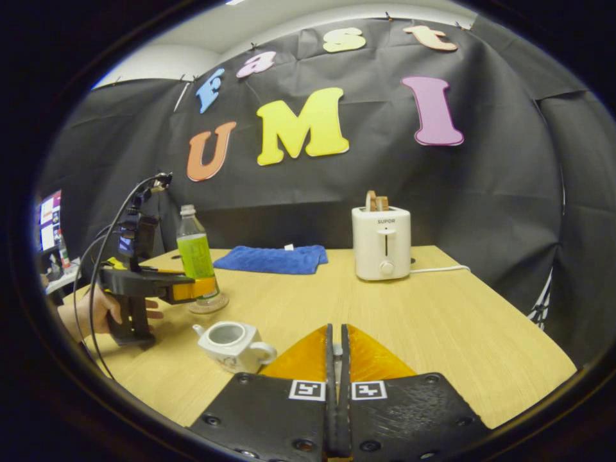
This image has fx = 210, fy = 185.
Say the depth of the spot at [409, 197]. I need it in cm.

roughly 62.0 centimetres

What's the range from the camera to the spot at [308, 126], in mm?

roughly 703 millimetres

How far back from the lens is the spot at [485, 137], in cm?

roughly 43.9 centimetres

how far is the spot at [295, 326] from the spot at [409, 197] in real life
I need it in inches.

roughly 22.0 inches

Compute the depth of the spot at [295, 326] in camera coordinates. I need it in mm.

roughly 292 millimetres

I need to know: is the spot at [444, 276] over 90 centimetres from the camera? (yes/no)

no

